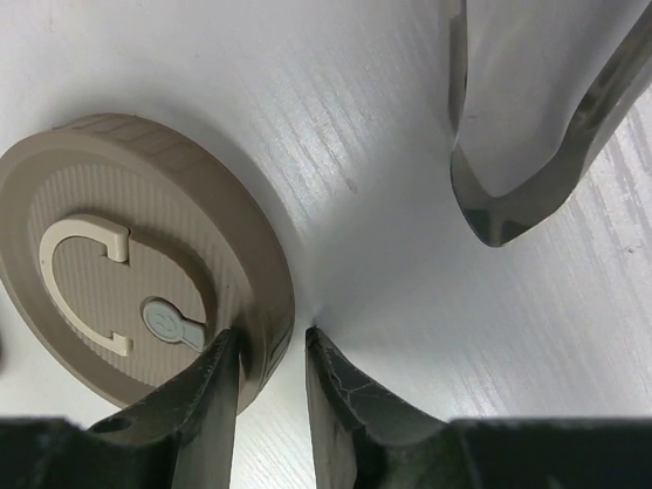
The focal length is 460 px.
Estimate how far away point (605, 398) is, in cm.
12.0
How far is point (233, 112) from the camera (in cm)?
12.2
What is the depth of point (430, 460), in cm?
4.1
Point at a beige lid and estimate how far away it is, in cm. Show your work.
Position in the image: (132, 248)
Endpoints: (20, 141), (262, 384)
Apparent span = sqrt((262 - 20)**2 + (384 - 141)**2) = 343 px
Physical span ~ 10.3 cm
Distance from the camera = focal length * physical span / apparent span = 460 * 10.3 / 343 = 13.8 cm
